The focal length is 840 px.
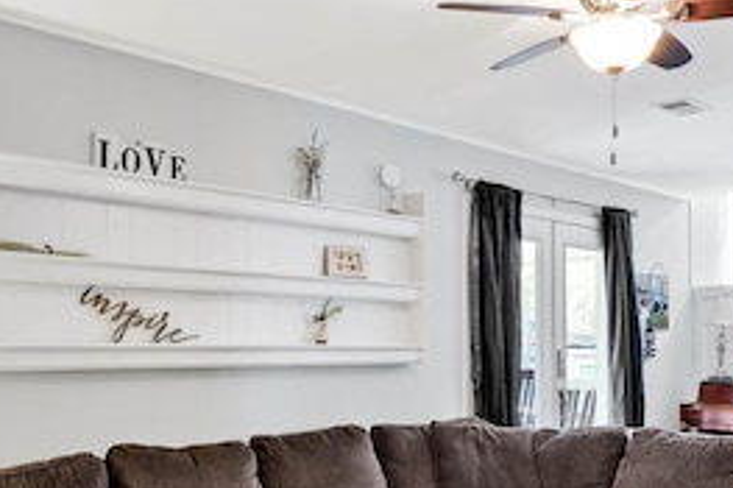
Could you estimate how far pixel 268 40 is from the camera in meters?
3.63

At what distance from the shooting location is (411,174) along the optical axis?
4.87 metres

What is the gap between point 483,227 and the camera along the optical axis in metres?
5.08

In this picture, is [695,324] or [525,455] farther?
[695,324]

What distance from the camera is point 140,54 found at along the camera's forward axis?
379 centimetres

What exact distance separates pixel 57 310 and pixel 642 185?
15.1 ft

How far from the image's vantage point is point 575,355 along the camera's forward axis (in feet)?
19.0

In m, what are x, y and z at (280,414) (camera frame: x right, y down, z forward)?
(-0.42, 0.84, 4.11)

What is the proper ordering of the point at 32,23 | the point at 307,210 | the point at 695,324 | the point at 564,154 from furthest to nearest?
the point at 695,324 > the point at 564,154 > the point at 307,210 > the point at 32,23

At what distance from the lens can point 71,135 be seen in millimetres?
3581

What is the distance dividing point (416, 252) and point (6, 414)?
7.53 ft

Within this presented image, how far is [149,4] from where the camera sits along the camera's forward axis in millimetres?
3271

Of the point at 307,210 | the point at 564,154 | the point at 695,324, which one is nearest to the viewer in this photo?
the point at 307,210

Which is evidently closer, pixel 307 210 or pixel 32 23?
pixel 32 23

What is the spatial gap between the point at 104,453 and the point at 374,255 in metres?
1.80

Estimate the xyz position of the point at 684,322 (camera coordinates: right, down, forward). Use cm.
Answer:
(267, 66, 691)

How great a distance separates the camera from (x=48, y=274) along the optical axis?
132 inches

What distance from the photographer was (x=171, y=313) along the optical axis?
378 centimetres

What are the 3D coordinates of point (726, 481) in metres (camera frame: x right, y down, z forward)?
(1.53, 1.01, 3.41)

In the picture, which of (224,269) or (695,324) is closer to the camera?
(224,269)

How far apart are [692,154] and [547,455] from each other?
8.14 feet

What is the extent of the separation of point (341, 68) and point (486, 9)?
1533mm

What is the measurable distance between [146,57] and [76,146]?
517mm
